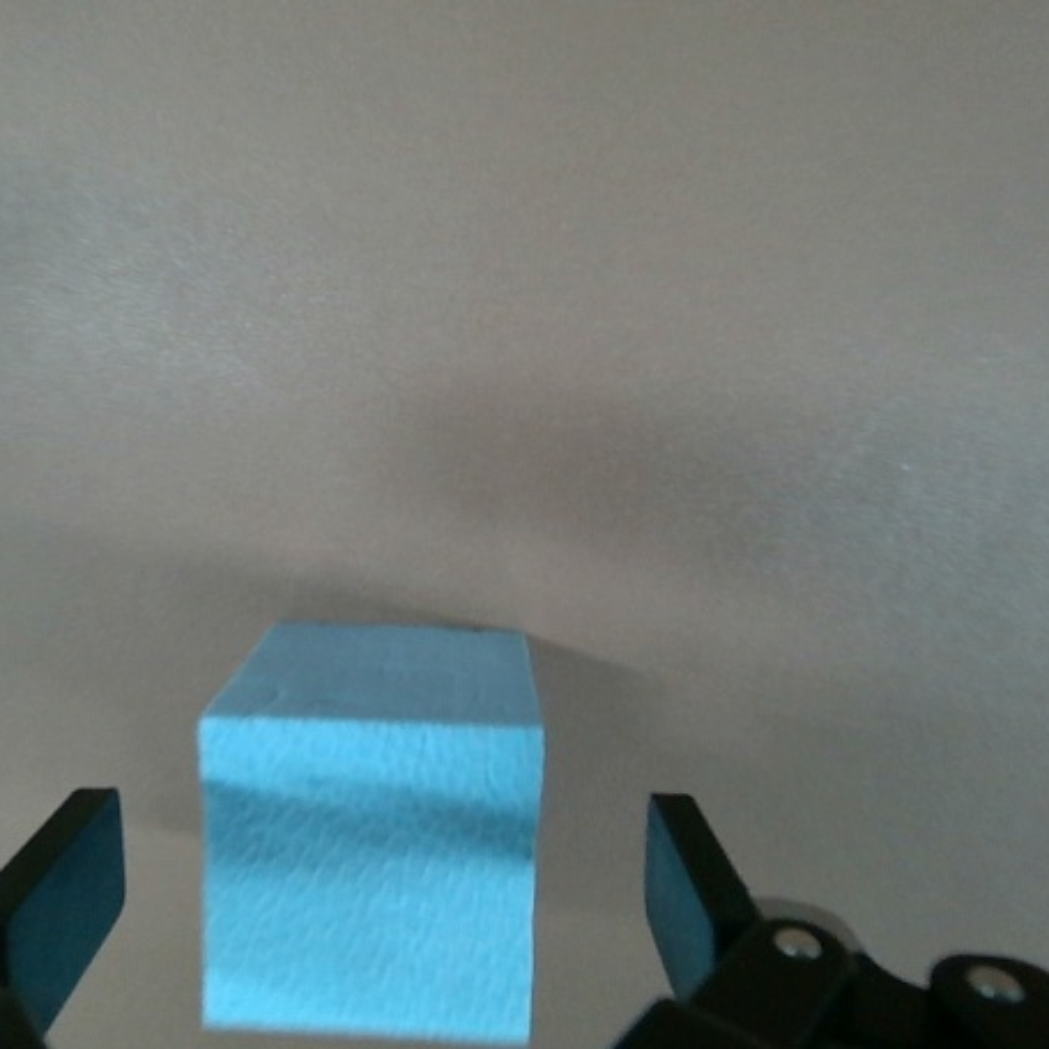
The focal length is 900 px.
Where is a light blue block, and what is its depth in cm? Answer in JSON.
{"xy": [371, 868], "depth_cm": 15.4}
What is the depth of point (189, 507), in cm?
21.0
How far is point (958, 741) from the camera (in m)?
0.210
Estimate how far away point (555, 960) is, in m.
0.221
